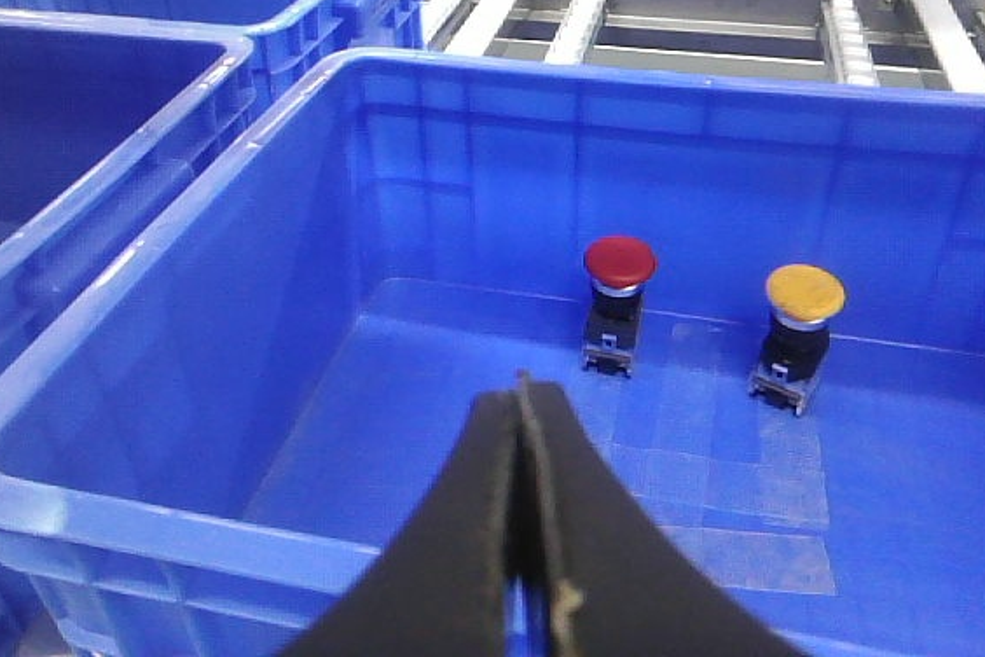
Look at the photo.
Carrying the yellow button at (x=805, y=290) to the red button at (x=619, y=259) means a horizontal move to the left in the frame.
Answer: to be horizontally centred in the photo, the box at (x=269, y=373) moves right.
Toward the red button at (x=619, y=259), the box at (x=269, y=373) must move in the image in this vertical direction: up.
